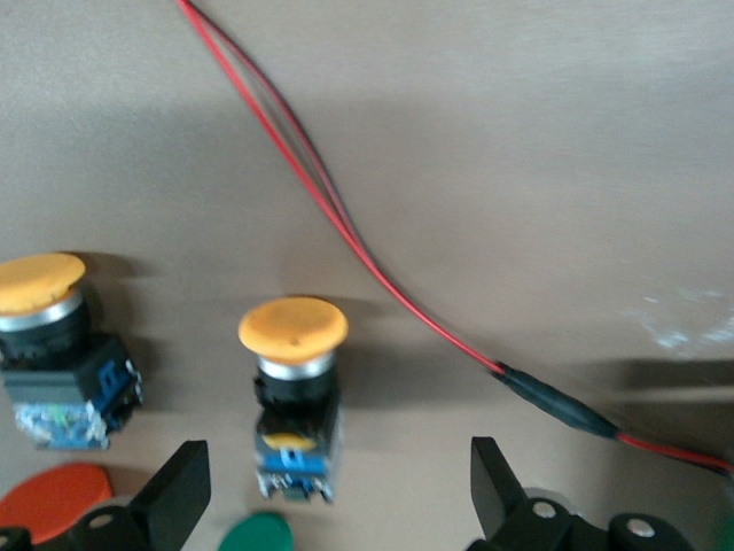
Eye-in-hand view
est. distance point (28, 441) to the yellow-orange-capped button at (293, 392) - 0.17 m.
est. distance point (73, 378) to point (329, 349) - 0.10 m.
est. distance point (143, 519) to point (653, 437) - 0.20 m.
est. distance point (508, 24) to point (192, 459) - 0.17 m.
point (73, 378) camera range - 0.17 m.
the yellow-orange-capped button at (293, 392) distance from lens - 0.16 m.
